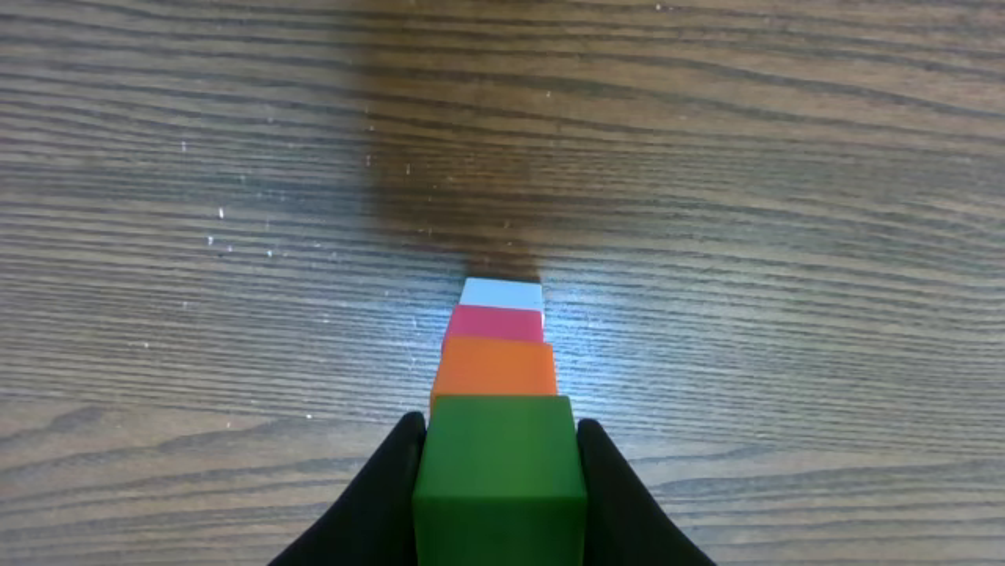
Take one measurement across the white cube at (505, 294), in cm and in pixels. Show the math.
True size ≈ 2.6 cm
Edge pixels: (464, 287), (543, 302)
Size in the image = √((543 - 464)² + (302 - 287)²) = 80 px
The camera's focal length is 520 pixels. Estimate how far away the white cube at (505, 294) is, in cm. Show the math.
Depth = focal length × true size / size in the image = 520 × 2.6 / 80 = 16.9 cm
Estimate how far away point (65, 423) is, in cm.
20.0
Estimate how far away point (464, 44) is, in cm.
15.1
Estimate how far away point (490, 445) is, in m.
0.083
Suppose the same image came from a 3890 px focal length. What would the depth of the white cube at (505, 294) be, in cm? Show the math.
Depth = focal length × true size / size in the image = 3890 × 2.6 / 80 = 126.4 cm
